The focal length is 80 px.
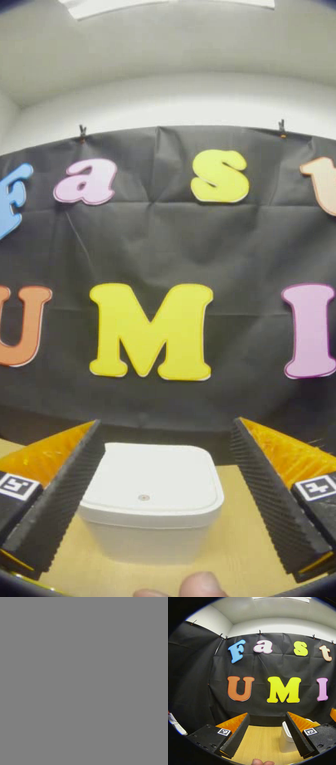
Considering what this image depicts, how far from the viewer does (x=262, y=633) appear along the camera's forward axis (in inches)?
34.46

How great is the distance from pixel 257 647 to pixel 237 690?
636 mm

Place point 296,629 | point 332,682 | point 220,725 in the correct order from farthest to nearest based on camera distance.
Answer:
point 296,629, point 332,682, point 220,725

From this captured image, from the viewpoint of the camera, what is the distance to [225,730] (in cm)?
7.2

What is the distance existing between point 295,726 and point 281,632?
1.230m

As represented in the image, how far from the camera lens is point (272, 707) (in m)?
0.680

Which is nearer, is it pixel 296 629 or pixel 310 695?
pixel 310 695

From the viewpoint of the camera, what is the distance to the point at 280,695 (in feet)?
2.215

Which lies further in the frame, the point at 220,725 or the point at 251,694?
the point at 251,694

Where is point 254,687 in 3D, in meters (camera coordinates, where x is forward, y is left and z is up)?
(0.764, -0.022, -0.078)

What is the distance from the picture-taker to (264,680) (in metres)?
0.750

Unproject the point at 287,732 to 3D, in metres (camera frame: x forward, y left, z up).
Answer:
(0.254, -0.153, -0.297)

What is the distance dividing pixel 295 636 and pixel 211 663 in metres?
1.197

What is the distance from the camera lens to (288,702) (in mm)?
643

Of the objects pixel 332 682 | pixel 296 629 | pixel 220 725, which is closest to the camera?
pixel 220 725

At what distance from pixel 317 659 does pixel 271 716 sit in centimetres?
94.6

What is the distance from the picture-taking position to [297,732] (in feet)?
0.189

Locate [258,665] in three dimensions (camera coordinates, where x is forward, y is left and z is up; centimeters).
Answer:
(80.1, -6.7, 20.1)

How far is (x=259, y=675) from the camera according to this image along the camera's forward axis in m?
0.775

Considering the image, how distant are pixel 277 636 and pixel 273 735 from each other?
131.4 centimetres

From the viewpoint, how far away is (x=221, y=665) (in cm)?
86.1

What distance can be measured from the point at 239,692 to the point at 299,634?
1216mm
